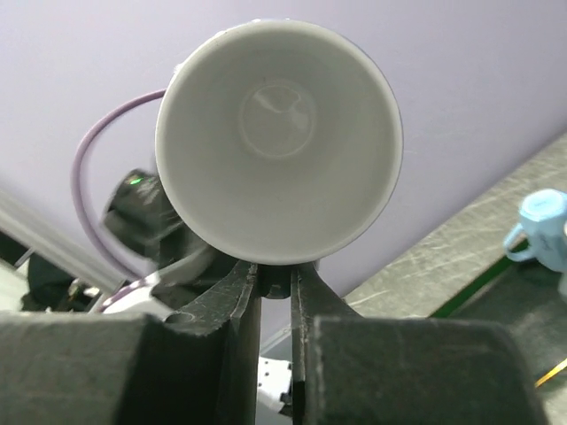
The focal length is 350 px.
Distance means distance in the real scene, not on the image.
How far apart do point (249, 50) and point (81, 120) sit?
2.101 feet

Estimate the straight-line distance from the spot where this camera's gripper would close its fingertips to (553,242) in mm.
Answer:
498

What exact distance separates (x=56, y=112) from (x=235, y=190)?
64.3cm

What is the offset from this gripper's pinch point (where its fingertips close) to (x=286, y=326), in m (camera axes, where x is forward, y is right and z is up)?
(0.720, -0.003, -0.271)

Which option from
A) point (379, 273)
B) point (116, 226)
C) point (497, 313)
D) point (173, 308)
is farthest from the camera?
point (379, 273)

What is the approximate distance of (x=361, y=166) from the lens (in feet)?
0.37

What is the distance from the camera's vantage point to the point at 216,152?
120 millimetres

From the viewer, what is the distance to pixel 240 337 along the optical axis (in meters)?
0.08

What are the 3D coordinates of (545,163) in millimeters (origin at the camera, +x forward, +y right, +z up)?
(674, 500, 93)

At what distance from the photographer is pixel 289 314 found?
0.86 meters

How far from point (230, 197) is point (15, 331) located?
0.09m

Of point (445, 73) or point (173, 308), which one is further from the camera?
point (445, 73)

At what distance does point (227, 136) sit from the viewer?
0.13m

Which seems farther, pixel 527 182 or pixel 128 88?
pixel 527 182

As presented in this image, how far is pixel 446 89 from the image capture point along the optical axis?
65.9cm

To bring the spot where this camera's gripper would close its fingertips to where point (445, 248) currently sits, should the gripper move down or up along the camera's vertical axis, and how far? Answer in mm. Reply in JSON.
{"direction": "down", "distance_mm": 58}

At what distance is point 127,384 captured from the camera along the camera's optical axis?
0.04 metres

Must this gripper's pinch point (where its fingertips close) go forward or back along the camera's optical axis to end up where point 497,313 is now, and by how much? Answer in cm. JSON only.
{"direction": "forward", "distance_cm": 39.1}

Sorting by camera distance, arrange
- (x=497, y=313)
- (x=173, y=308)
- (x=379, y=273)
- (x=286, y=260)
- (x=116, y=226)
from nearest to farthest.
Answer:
(x=286, y=260) < (x=116, y=226) < (x=173, y=308) < (x=497, y=313) < (x=379, y=273)

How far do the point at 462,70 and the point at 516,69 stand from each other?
0.11 metres

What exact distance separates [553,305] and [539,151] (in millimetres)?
357

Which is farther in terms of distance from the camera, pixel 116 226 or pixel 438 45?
pixel 438 45

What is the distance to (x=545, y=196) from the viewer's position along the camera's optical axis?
1.611ft

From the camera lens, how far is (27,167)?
2.090ft

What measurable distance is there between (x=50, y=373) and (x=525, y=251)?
0.66 meters

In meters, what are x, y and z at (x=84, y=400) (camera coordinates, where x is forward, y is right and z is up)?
(0.030, -0.018, -0.016)

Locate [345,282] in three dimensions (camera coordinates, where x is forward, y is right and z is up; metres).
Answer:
(0.830, 0.131, -0.172)
